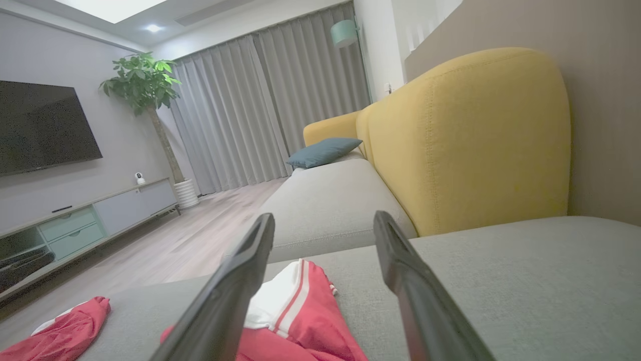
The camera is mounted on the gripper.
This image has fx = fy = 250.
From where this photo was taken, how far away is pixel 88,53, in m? 2.630m.
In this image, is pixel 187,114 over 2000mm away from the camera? Yes.
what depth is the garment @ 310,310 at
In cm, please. 25.0cm.
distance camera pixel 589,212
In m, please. 0.483m.
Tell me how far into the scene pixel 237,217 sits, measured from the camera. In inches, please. 91.2in.
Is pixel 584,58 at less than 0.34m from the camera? No.
